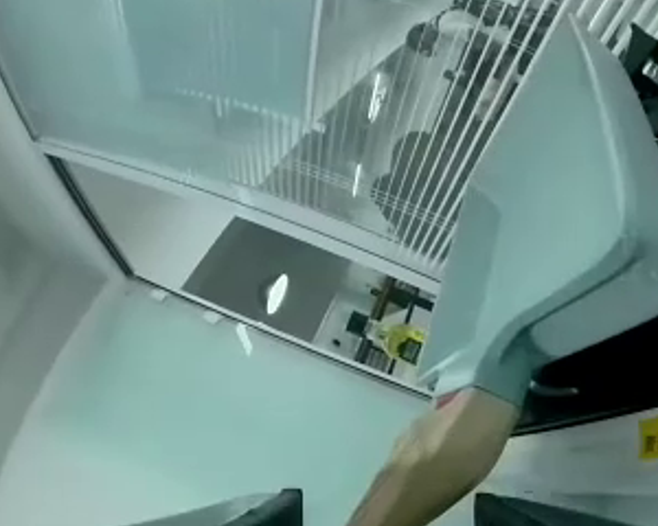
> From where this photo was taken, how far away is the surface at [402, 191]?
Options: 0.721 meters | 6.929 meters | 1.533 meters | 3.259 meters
0.721 meters
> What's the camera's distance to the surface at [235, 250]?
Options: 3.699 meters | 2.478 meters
2.478 meters
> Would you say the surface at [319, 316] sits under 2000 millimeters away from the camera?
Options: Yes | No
No
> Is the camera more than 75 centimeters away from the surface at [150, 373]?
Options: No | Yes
Yes
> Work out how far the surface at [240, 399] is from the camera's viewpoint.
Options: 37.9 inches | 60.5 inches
60.5 inches
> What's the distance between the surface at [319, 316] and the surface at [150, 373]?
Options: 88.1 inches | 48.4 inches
48.4 inches
